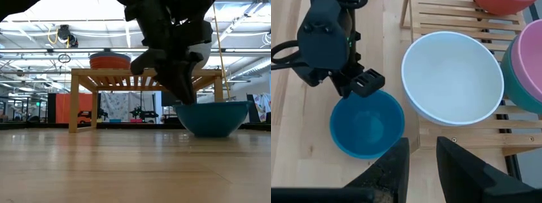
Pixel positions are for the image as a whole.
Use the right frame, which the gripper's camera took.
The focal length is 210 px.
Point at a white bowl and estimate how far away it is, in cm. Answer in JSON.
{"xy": [453, 76], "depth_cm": 34.8}
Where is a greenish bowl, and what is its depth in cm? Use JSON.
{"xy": [516, 89], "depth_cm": 31.4}
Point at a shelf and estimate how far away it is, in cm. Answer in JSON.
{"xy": [442, 11], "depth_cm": 43.8}
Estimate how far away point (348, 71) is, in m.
0.368
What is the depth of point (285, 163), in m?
0.444
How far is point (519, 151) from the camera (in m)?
0.426
